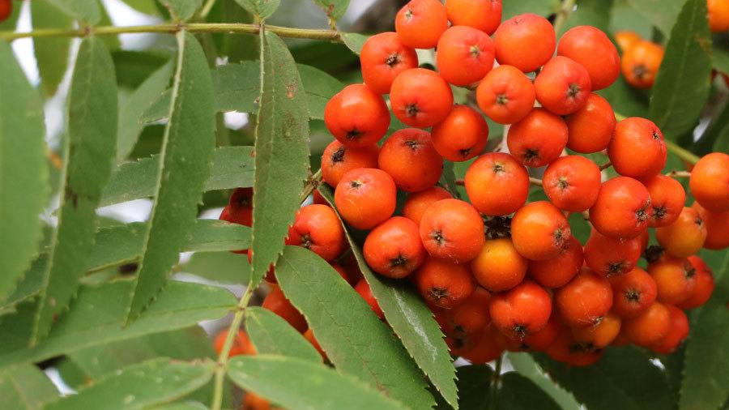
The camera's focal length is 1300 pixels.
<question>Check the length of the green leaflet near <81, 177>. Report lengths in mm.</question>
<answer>approximately 43 mm</answer>
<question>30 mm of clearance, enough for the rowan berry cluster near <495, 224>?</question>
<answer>nope</answer>
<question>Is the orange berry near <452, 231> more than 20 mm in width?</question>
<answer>nope</answer>
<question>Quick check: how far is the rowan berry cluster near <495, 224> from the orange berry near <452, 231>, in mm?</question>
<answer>approximately 15 mm</answer>
